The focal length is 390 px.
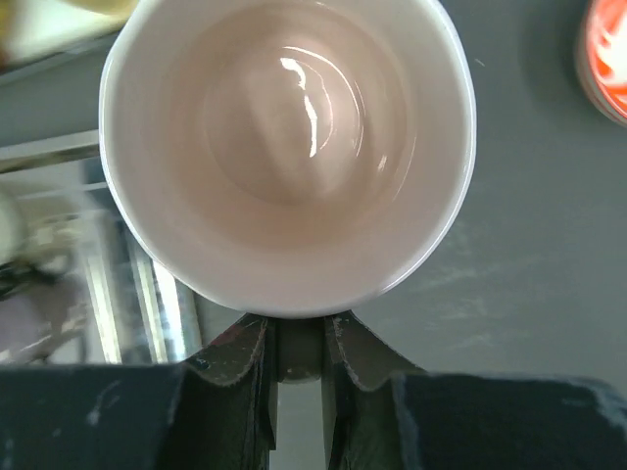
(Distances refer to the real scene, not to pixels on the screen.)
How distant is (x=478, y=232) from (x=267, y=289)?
23.0 cm

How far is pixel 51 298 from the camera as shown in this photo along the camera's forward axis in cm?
33.4

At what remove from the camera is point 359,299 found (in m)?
0.106

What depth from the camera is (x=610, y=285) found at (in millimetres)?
285

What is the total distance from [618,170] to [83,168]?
41.4cm

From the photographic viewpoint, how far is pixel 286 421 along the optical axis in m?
0.325

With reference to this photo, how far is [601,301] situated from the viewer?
0.941 feet

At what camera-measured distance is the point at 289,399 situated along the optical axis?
323mm

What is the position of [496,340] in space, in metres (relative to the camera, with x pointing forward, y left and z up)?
(0.298, -0.143, -0.080)

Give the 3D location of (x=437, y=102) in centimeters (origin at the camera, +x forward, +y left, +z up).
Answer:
(9.7, -3.1, 3.5)

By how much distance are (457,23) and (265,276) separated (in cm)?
26.1

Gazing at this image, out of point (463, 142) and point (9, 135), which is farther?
point (9, 135)

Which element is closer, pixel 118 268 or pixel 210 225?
pixel 210 225

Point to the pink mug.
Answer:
(289, 147)

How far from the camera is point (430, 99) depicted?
3.86 inches

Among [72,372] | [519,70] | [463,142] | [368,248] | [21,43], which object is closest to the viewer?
[72,372]

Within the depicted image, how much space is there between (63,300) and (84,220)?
0.245 feet

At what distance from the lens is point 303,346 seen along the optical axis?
0.116m
